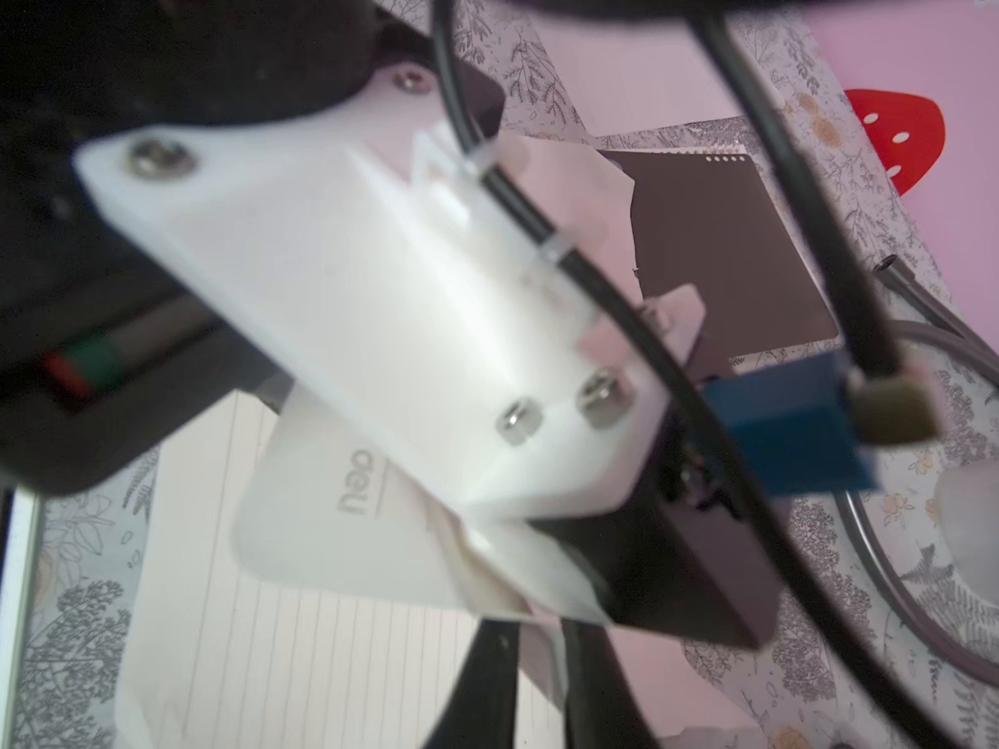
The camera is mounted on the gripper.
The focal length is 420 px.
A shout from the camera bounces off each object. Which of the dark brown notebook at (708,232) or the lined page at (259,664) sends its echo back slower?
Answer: the dark brown notebook
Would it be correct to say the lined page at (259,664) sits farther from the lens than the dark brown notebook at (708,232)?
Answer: no
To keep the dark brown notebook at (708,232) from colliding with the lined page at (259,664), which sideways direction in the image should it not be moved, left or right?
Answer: left
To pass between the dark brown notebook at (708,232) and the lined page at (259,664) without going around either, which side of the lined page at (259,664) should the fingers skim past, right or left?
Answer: right
